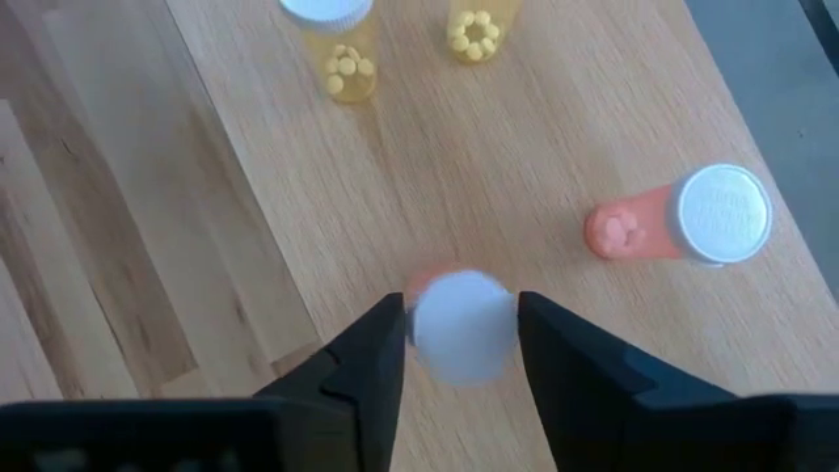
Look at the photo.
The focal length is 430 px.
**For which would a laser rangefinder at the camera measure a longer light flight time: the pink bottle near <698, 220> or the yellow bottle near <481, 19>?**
the yellow bottle

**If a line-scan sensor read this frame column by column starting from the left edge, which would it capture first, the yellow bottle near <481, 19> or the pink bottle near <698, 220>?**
the yellow bottle

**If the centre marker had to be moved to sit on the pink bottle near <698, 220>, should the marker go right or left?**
right

